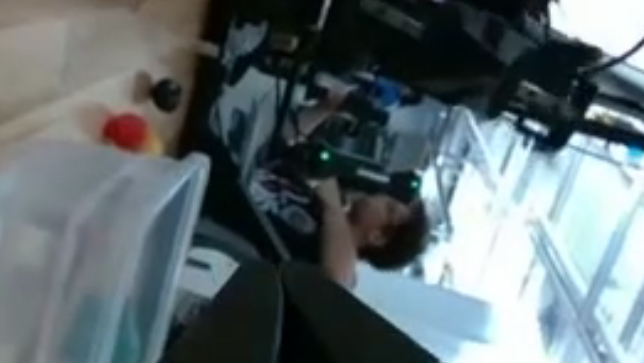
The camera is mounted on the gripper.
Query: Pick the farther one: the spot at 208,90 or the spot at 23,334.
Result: The spot at 208,90 is the farther one.
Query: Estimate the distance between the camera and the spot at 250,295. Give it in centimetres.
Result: Approximately 9.1 cm.
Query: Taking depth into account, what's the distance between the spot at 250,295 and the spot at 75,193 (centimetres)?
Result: About 21.6 cm.
